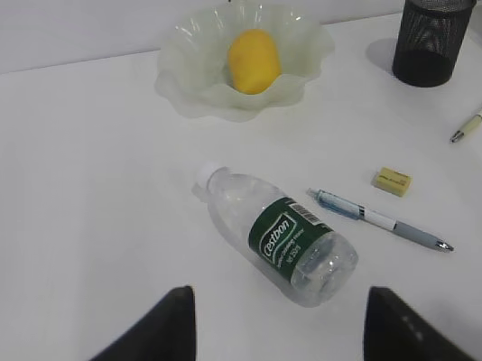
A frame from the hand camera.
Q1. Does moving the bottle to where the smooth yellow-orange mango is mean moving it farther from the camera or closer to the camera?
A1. Farther

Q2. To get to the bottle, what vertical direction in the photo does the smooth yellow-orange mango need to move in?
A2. Down

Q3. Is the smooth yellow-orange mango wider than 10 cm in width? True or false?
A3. False

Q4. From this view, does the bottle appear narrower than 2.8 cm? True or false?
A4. False

